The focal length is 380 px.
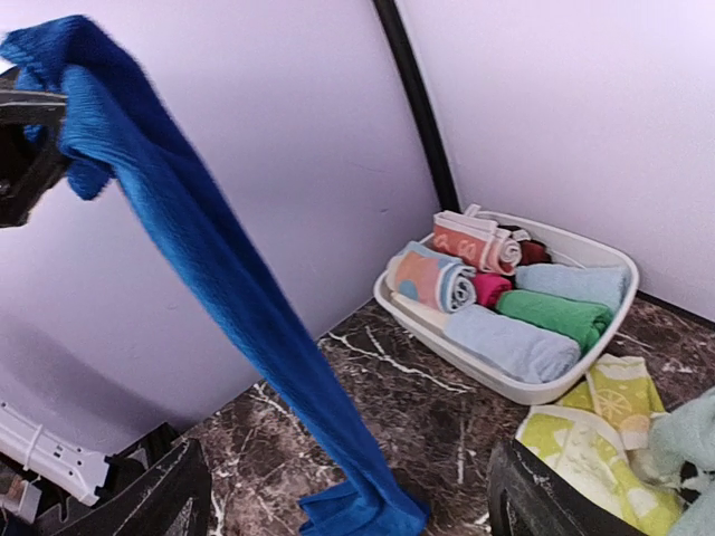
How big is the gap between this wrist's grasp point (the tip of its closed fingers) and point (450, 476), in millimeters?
371

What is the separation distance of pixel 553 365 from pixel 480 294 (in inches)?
6.56

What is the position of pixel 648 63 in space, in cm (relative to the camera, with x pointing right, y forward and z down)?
(35.3, 30.6, -24.1)

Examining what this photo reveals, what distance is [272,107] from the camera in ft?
1.837

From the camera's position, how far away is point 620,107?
37.5 centimetres

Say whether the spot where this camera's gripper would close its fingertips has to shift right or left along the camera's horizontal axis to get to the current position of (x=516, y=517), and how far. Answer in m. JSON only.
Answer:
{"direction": "right", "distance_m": 0.042}

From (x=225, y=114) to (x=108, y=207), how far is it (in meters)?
0.222

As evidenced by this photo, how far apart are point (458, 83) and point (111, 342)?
28.66 inches

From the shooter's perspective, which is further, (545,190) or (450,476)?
(545,190)

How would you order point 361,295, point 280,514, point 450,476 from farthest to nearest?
point 361,295
point 280,514
point 450,476

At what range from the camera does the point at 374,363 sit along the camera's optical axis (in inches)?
22.80

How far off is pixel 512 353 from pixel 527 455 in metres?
0.362

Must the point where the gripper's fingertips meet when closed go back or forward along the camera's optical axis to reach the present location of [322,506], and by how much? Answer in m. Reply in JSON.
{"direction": "forward", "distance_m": 0.302}

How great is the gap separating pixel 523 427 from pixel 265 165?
0.520 metres

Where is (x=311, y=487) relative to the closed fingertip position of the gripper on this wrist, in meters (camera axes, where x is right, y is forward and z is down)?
(-0.047, 0.344, 0.230)

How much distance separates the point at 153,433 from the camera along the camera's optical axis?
0.604 meters

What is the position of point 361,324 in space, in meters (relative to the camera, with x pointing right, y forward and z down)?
(0.025, 0.664, 0.097)

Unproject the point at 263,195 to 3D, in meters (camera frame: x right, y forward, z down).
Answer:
(-0.136, 0.600, -0.117)

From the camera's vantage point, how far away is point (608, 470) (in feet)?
0.981

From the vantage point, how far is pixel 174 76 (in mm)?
467

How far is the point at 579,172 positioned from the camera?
49.3cm

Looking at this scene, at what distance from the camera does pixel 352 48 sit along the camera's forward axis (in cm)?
59.2

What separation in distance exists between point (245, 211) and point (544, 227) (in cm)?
48.1

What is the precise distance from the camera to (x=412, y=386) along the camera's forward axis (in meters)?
0.518

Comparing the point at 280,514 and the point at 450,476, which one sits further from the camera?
the point at 280,514

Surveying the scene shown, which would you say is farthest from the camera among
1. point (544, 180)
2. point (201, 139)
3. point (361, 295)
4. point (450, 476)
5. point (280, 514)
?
point (361, 295)

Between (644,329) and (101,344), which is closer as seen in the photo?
(644,329)
